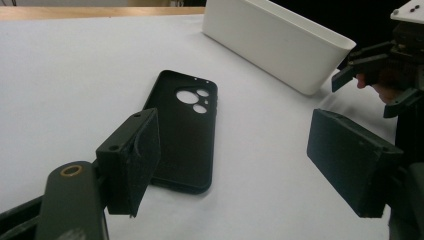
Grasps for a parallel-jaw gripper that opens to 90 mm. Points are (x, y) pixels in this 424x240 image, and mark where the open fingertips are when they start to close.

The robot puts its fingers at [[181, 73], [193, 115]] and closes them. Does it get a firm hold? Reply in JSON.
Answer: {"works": false, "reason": "slips"}

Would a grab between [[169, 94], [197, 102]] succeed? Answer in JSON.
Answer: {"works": false, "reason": "misses"}

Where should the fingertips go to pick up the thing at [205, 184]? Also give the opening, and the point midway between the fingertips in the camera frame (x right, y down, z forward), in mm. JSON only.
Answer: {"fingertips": [[145, 96], [219, 115]], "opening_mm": 90, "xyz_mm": [-33, -15, 257]}

